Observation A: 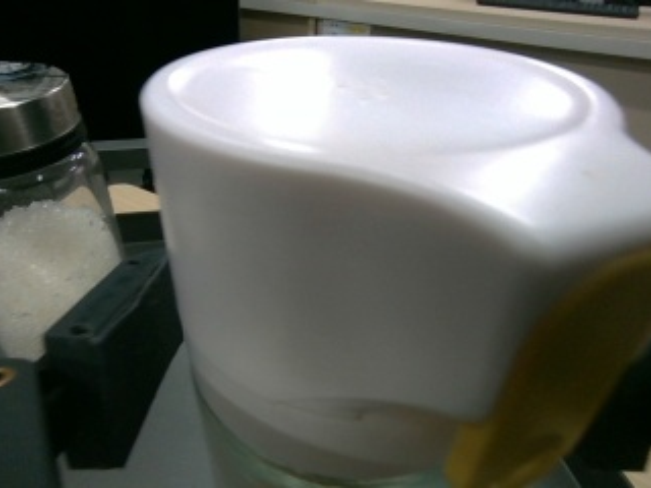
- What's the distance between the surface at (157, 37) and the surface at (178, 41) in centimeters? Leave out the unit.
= 4.2
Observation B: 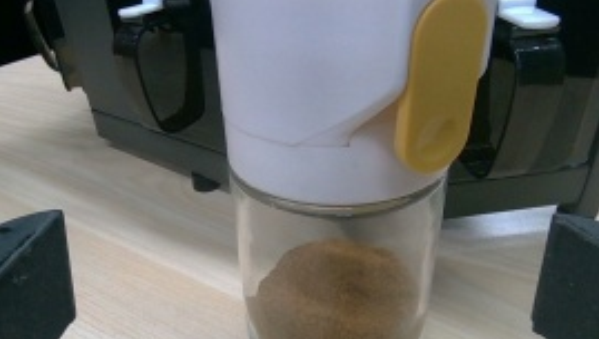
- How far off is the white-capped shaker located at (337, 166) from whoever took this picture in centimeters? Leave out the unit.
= 10.9
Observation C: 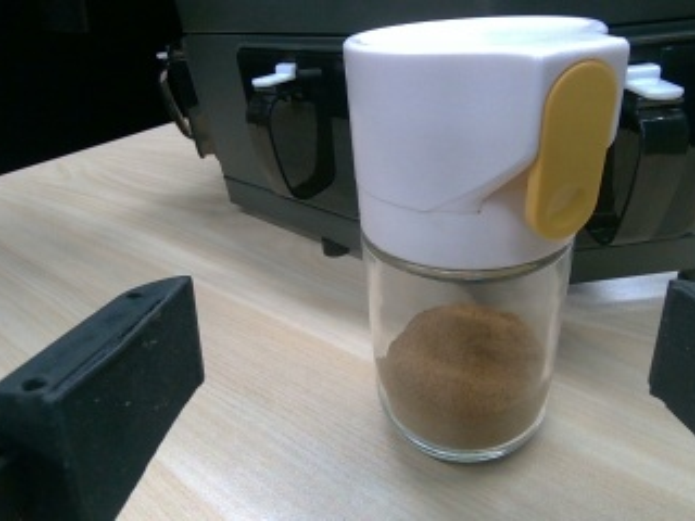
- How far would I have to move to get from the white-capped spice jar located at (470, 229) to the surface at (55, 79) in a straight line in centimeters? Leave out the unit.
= 78.5
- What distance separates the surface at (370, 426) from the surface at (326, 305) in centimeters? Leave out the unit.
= 7.9
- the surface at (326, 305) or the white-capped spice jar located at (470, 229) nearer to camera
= white-capped spice jar located at (470, 229)
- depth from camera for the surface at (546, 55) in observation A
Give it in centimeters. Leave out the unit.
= 124.4
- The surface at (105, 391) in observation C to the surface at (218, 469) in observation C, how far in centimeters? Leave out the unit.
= 11.5
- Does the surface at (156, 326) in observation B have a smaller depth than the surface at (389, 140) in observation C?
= no
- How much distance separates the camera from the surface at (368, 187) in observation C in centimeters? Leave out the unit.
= 12.1
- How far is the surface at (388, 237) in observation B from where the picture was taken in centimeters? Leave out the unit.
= 12.3
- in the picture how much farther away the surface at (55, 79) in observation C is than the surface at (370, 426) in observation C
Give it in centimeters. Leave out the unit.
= 52.6
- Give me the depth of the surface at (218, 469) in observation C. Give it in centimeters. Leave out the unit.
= 16.7
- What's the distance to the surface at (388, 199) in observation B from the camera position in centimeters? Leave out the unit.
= 11.5
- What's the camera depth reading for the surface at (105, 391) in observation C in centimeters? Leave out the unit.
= 6.7
